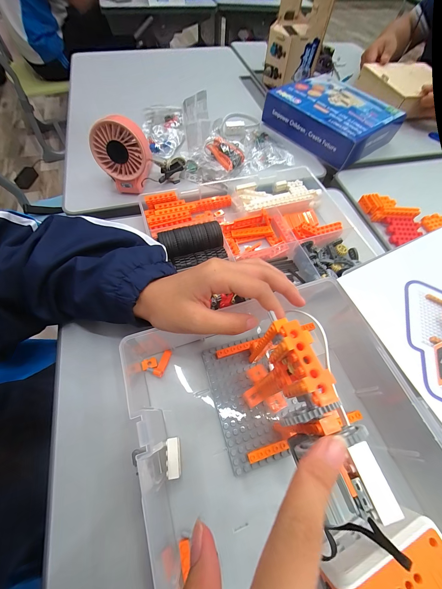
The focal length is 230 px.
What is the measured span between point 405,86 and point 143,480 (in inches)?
35.58

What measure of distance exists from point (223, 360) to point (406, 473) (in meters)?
0.215

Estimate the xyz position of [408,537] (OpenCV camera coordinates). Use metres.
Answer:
(0.137, 0.178, 0.168)

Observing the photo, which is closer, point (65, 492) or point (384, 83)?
point (65, 492)

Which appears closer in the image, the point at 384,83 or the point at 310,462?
the point at 310,462

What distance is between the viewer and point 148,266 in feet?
0.769

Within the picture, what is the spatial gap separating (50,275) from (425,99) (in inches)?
32.67

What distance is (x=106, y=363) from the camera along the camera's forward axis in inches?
10.52

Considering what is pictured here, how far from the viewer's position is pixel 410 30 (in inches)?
27.45

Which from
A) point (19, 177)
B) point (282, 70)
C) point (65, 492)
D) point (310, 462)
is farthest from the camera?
point (19, 177)

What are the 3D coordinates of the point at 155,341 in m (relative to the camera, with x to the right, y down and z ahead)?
(-0.077, 0.055, 0.268)

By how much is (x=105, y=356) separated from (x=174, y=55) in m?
0.895

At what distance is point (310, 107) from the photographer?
1.522 feet

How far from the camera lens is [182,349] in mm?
276

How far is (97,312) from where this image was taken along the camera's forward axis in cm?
22.7

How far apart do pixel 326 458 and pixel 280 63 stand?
33.09 inches

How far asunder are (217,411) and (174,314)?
0.129 metres

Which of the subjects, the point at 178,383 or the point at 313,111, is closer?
the point at 178,383

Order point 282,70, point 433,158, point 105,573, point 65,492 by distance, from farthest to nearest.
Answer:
point 282,70 > point 433,158 > point 65,492 > point 105,573

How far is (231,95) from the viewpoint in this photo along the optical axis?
0.778 meters

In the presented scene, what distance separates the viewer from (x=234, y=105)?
0.804 meters

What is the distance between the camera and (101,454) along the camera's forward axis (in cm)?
22.6

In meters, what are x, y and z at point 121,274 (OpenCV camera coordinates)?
(-0.094, -0.019, 0.216)
